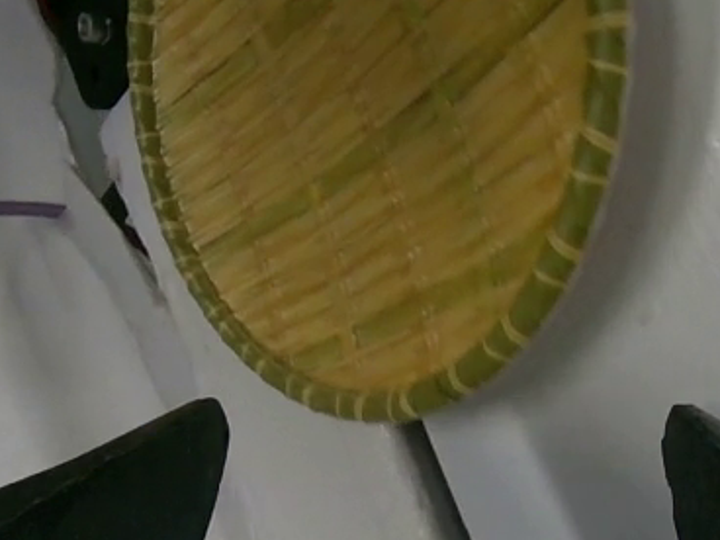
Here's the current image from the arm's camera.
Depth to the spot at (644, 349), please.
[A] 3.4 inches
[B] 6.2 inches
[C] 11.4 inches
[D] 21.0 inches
[B]
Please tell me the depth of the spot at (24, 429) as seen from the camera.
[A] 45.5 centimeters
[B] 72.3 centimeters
[A]
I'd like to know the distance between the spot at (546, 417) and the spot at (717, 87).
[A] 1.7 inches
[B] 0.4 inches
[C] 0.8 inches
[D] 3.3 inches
[D]
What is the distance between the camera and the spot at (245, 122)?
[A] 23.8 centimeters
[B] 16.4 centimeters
[A]
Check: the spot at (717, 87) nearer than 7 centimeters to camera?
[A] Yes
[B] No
[B]
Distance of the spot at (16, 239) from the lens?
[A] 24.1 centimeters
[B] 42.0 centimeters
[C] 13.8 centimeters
[B]
